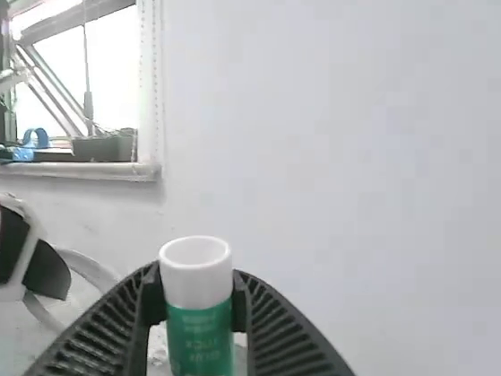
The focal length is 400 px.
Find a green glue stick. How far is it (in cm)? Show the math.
Location: (194, 318)
Edge pixels: (167, 321), (231, 321)
Size in pixels = 231 − 167 = 64 px
Actual size ≈ 1.9 cm
Distance from the camera = focal length × actual size ÷ size in pixels = 400 × 1.9 ÷ 64 = 11.9 cm
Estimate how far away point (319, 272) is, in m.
0.590
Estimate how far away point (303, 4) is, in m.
0.574
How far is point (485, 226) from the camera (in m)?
0.471
